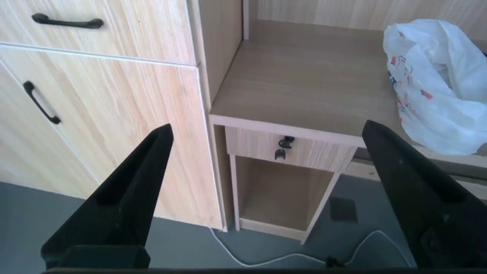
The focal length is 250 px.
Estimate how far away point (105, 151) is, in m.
0.728
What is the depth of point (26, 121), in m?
0.705
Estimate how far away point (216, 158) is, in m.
0.647
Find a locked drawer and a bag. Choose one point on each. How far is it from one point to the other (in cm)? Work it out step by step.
Locked drawer: at (315, 154), depth ≈ 56.6 cm
Bag: at (450, 102), depth ≈ 40.1 cm
Gap in the image plane ≈ 19.9 cm
Depth gap = 56.6 − 40.1 = 16.5 cm
Straight-line distance = √(gap in the image plane² + depth gap²) = √(19.9² + 16.5²) = 25.9 cm
